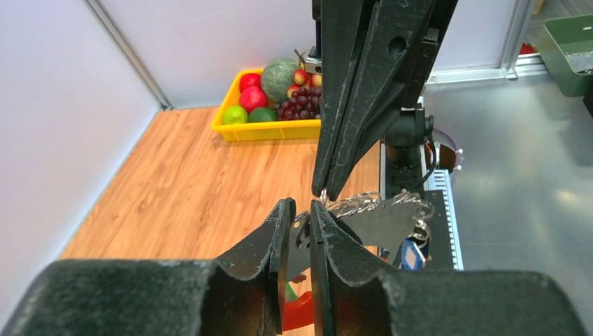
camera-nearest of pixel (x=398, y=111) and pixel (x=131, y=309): Pixel (x=131, y=309)
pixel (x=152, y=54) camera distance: 0.903 m
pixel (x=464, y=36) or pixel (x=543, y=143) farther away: Pixel (x=464, y=36)
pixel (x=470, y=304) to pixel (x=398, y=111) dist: 0.174 m
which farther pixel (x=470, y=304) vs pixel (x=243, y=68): Pixel (x=243, y=68)
